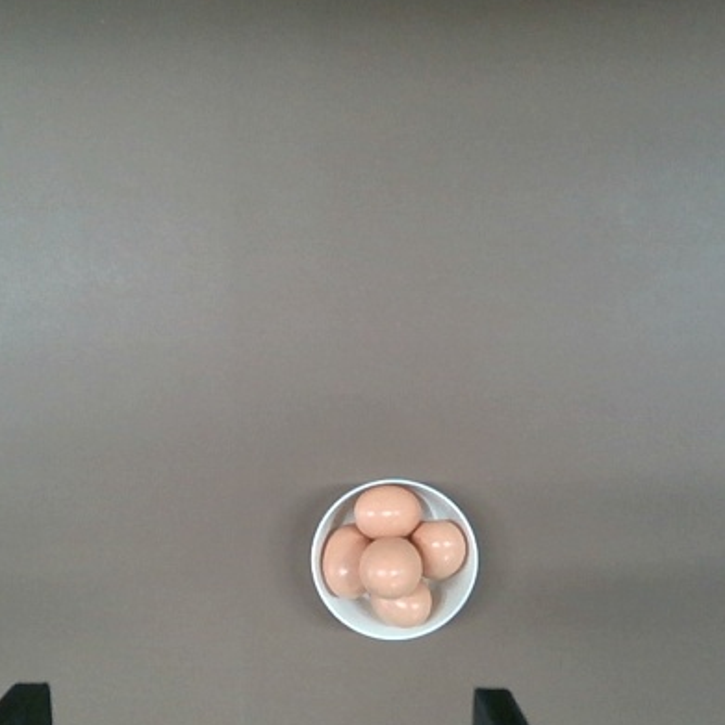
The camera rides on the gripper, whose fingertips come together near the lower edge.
### How far is the orange-brown egg at [345, 542] laterally from where the fingertips are (m)? Reply in plain English.
From here, 0.036 metres right.

### what's the forward distance to the orange-brown egg at [345, 542] from the fingertips along the gripper's axis
Report lengths in m. Reply in plain English.
0.363 metres along the approach axis.

